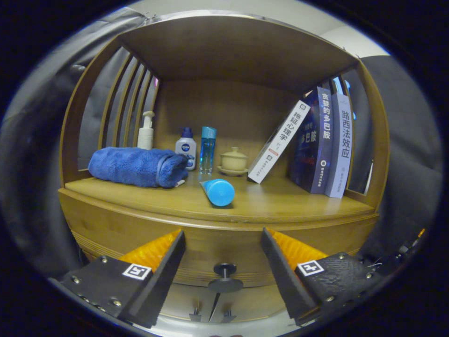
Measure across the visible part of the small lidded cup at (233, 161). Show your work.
Real span ≈ 6.7 cm
Opposite edges: (221, 161), (247, 162)
Span in pixels = √((247 - 221)² + (162 - 161)²) = 26 px
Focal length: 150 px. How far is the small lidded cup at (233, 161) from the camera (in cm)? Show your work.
Depth = focal length × real span / span in pixels = 150 × 6.7 / 26 = 38.7 cm
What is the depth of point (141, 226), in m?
0.140
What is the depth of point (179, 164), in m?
0.262
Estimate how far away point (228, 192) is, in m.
0.172
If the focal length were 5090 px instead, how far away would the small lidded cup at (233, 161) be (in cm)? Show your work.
Depth = focal length × real span / span in pixels = 5090 × 6.7 / 26 = 1311.7 cm
